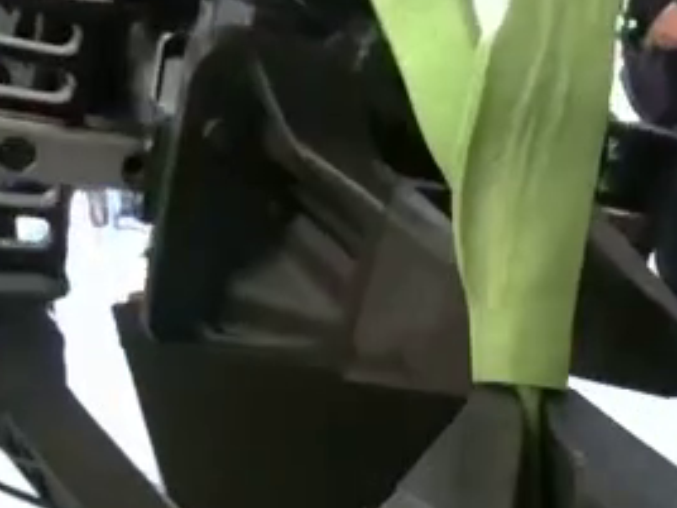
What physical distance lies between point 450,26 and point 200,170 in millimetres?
61

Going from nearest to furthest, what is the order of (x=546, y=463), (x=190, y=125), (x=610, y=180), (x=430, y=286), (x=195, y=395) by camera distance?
(x=546, y=463) < (x=430, y=286) < (x=190, y=125) < (x=610, y=180) < (x=195, y=395)

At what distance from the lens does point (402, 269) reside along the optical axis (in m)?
0.13

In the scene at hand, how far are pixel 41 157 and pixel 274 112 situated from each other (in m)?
0.05

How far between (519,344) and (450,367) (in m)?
0.03

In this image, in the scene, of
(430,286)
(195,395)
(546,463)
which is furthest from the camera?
(195,395)

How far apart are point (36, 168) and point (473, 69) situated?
0.10m

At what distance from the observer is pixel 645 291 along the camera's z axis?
130 mm

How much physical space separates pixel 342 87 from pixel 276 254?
0.03 metres

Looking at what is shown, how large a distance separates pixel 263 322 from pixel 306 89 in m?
0.04

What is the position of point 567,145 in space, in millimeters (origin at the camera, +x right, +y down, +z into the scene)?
(29, -14, 100)

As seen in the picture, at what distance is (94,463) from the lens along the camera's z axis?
456 mm

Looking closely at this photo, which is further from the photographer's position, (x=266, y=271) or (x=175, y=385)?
(x=175, y=385)

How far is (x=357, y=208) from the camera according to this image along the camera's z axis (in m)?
0.14

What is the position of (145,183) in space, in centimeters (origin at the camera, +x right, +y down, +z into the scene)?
(-3.8, -1.4, 17.1)

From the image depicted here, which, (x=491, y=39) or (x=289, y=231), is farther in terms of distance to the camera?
(x=289, y=231)

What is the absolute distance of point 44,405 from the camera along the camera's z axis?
18.53 inches

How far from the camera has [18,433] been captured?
0.45 metres

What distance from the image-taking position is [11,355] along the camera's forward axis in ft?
1.60

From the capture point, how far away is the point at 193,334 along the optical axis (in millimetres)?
163

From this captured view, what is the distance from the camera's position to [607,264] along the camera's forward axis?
136mm

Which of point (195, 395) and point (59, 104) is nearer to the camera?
point (59, 104)

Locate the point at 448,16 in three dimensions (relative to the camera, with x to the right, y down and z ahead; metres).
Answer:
(0.015, -0.032, 0.110)
